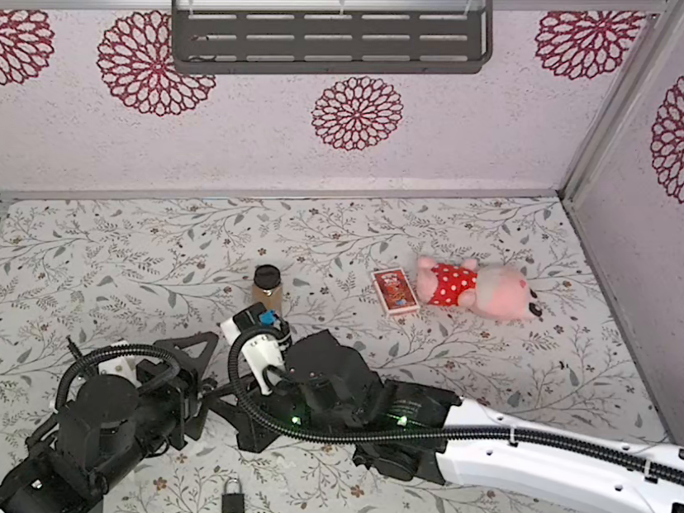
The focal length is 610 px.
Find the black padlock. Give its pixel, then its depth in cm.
(230, 504), 85.0 cm
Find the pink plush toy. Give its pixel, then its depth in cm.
(502, 292), 100.8 cm
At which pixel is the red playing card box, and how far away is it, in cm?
(393, 287), 107.0 cm
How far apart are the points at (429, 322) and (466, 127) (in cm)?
39.0
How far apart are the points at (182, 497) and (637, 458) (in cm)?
58.7
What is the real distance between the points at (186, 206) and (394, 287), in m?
0.436
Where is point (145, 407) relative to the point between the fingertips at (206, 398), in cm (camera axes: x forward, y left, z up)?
-7.8, 5.9, 0.9
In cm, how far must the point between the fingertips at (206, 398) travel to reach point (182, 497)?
21.8
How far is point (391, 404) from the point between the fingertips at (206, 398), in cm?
24.0
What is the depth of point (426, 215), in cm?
120.8
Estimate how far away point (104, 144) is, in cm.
118.7
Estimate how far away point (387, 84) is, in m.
1.105
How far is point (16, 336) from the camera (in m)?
1.030
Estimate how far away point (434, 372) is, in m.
0.988
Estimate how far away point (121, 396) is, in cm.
57.2
